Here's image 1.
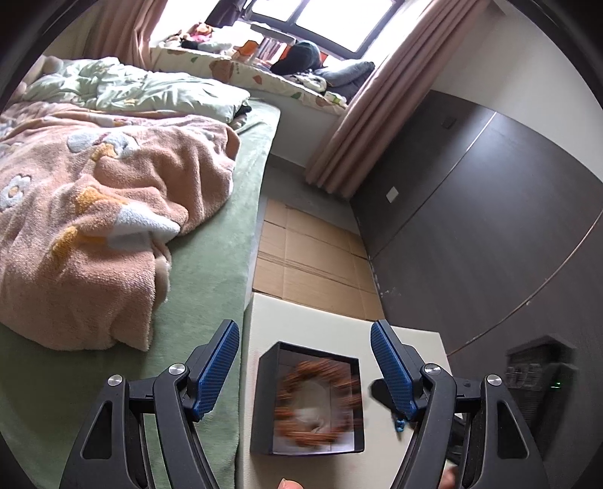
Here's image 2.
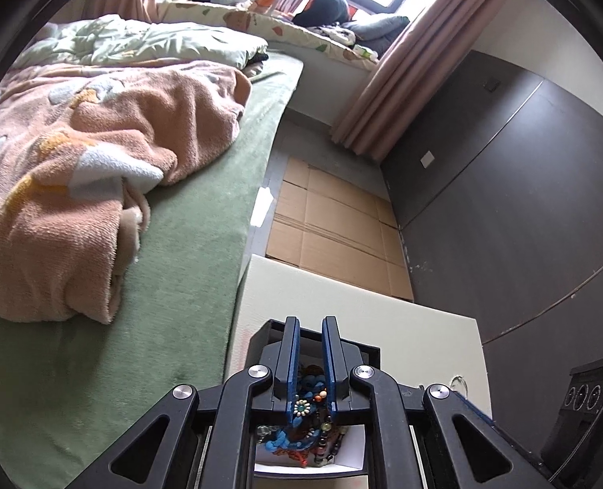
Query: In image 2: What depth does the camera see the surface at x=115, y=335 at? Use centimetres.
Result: 15.5cm.
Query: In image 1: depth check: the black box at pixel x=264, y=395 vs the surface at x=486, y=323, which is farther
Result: The surface at x=486, y=323.
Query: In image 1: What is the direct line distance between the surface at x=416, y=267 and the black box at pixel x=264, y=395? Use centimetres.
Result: 102.0cm.
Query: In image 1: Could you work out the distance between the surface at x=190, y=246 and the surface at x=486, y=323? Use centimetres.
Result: 90.0cm.
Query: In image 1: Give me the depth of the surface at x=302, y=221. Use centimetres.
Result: 134.6cm.
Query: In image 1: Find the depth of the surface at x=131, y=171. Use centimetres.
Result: 23.6cm.
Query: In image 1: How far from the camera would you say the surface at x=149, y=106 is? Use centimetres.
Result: 43.4cm.
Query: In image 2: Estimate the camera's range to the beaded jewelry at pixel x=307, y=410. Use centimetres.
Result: 15.3cm.
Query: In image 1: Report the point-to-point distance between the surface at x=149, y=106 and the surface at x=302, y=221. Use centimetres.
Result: 103.0cm.
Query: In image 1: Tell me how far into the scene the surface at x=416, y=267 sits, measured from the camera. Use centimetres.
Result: 102.7cm.
